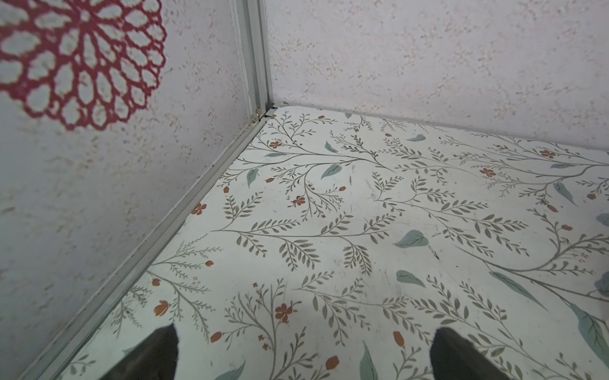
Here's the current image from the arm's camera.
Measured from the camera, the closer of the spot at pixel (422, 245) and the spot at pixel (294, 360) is the spot at pixel (294, 360).
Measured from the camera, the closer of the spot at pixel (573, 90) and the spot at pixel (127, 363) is the spot at pixel (127, 363).
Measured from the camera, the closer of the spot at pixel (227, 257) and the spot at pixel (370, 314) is the spot at pixel (370, 314).
